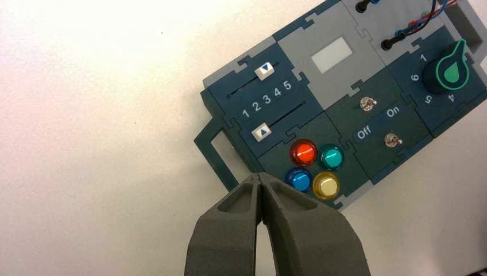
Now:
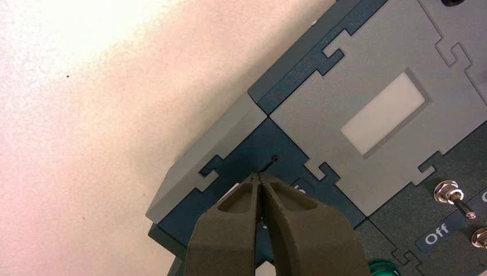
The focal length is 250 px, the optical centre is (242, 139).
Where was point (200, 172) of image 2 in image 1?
[238, 62]
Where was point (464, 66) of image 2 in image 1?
[369, 39]
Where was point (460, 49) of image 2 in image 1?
[366, 31]
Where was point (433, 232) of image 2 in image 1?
[362, 130]
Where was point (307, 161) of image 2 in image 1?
[293, 69]
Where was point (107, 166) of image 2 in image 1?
[164, 89]
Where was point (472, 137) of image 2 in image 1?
[377, 76]
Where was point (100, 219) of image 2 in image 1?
[145, 126]
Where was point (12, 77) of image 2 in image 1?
[131, 26]
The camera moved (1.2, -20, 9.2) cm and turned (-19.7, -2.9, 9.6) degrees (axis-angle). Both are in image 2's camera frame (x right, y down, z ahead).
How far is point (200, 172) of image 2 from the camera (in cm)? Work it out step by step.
Same point in image 1: (238, 62)
Lens distortion: small
Corrected for the turn = (238, 62) rotated by (19.7, 2.9, -9.6) degrees = (228, -46)
Parallax in y = -46 − 172 = -218 px
Pixels from centre = -46 − 139 = -185 px
Depth = (focal length × move down − pixels from centre × move ahead) ÷ parallax = (250 × (-20) − (-185) × 9.2) ÷ (-218) = (-5000 − (-1702)) ÷ (-218) = -3298 ÷ (-218) = 15.1 cm
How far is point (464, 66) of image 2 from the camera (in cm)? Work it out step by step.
Same point in image 1: (369, 39)
Lens distortion: small
Corrected for the turn = (369, 39) rotated by (19.7, 2.9, -9.6) degrees = (389, -118)
Parallax in y = -118 − 66 = -184 px
Pixels from centre = -118 − 139 = -257 px
Depth = (focal length × move down − pixels from centre × move ahead) ÷ parallax = (250 × (-20) − (-257) × 9.2) ÷ (-184) = (-5000 − (-2364.4)) ÷ (-184) = -2635.6 ÷ (-184) = 14.3 cm
